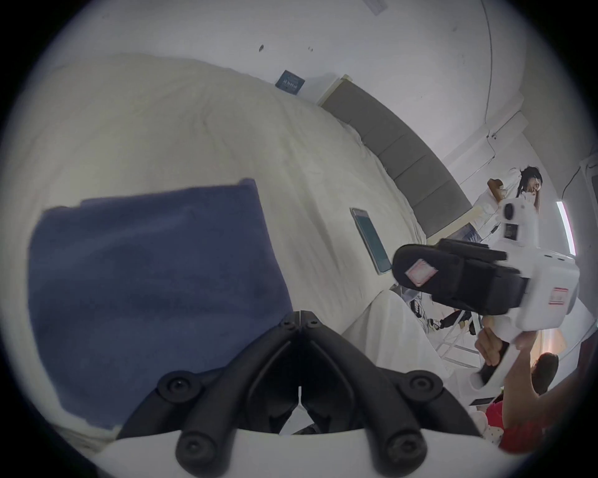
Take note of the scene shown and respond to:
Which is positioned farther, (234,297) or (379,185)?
(379,185)

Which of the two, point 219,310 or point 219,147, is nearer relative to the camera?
point 219,310

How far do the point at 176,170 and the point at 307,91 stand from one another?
1284mm

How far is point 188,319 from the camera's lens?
120mm

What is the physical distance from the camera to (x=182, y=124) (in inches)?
7.86

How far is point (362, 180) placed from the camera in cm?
55.4

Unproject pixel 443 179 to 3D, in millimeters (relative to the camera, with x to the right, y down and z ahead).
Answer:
(644, -268, 589)

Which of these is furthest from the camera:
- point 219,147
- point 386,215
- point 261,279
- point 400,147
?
point 400,147

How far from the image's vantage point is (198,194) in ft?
0.573

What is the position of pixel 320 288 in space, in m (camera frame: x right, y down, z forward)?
(0.027, 0.063, 0.223)

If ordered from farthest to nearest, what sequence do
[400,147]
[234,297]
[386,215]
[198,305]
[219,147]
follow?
[400,147] > [386,215] > [219,147] > [234,297] > [198,305]

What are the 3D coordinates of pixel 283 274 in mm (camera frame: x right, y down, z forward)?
(-18, 39, 199)

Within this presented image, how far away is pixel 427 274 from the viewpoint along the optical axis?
0.116m

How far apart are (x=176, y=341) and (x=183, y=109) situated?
35.3cm

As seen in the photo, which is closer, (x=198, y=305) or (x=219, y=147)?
(x=198, y=305)

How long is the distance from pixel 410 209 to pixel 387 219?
297 millimetres

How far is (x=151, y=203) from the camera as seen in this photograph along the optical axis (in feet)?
0.444

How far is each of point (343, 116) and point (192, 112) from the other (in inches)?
38.91

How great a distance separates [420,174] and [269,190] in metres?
0.769

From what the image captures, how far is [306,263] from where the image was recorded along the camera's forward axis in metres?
0.229

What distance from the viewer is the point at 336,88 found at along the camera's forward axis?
927 millimetres

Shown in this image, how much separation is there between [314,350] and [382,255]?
0.361 m

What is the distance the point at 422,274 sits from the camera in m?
0.119
